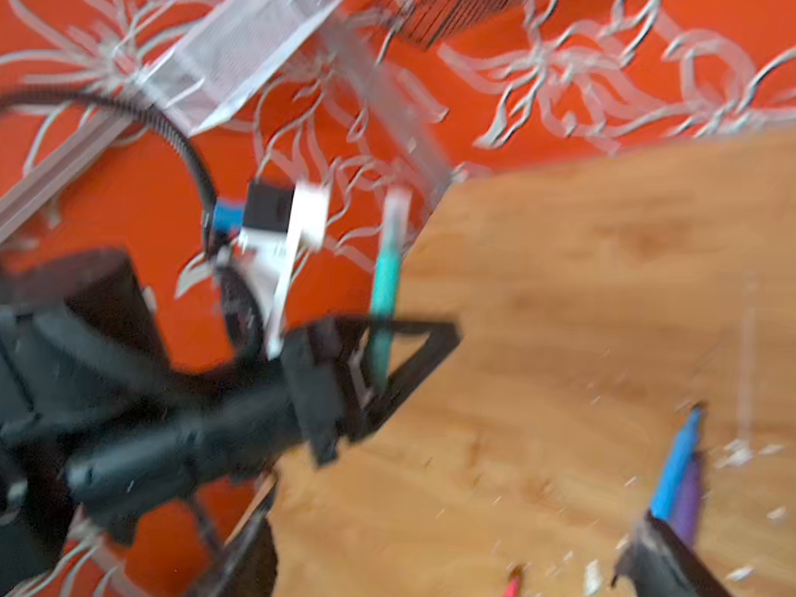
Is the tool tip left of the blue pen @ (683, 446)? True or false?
true
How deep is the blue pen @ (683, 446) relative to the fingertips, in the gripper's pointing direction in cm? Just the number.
22.9
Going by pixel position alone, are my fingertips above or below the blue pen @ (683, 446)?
below
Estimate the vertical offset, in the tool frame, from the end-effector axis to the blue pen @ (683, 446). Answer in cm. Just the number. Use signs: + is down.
21.9
